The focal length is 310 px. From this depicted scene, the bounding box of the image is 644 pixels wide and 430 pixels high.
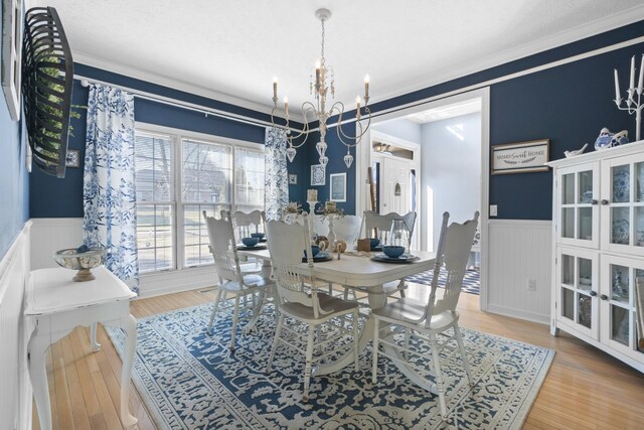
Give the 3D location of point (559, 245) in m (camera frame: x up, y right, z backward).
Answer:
(-0.26, 2.05, -2.71)

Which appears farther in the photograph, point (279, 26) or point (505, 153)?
point (505, 153)

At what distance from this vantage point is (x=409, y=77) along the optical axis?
3865mm

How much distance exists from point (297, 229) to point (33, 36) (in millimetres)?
1612

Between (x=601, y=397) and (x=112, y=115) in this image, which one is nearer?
(x=601, y=397)

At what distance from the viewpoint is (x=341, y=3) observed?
8.13 ft

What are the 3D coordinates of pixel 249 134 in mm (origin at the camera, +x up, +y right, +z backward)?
(1255, -1137, -4902)

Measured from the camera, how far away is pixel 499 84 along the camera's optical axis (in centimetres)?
336

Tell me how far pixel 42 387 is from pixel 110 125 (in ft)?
9.82

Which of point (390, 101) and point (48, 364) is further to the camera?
point (390, 101)

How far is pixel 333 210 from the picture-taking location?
2.48m

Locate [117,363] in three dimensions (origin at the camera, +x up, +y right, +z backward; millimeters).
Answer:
(-1072, -1484, -2279)

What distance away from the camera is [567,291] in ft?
8.70

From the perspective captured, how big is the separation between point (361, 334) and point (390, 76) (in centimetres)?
307

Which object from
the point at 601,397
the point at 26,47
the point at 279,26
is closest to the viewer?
the point at 26,47

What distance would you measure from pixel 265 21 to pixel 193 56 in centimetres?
110

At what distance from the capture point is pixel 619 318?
2.16 m

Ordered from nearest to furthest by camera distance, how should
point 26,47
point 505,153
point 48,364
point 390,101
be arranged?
point 26,47, point 48,364, point 505,153, point 390,101

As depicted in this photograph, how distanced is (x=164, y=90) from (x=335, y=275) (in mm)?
3550

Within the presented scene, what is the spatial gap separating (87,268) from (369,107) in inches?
158

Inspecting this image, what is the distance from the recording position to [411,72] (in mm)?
3723

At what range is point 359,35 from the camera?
295 centimetres

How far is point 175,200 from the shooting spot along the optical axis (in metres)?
4.17
